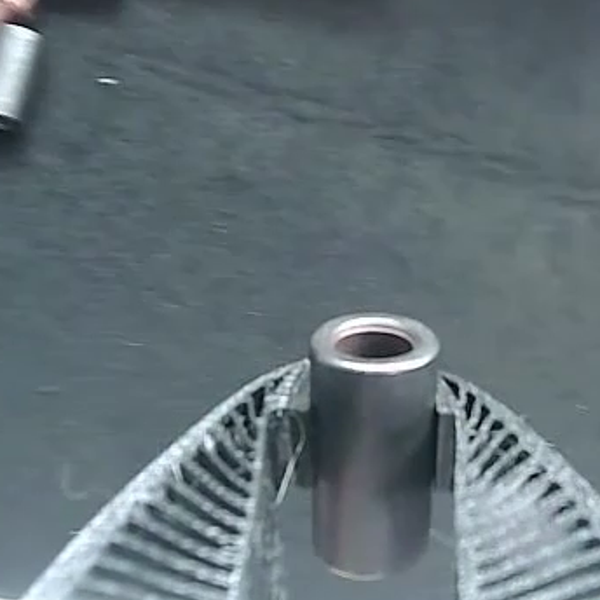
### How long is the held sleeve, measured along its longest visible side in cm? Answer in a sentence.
Measured along its longest side, the held sleeve is about 4.3 cm.

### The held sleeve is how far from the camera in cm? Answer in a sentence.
From the viewpoint of this photo, the held sleeve is 12.1 cm away.

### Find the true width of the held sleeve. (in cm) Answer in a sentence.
A gripper closing on the held sleeve needs an opening of about 2.1 cm.

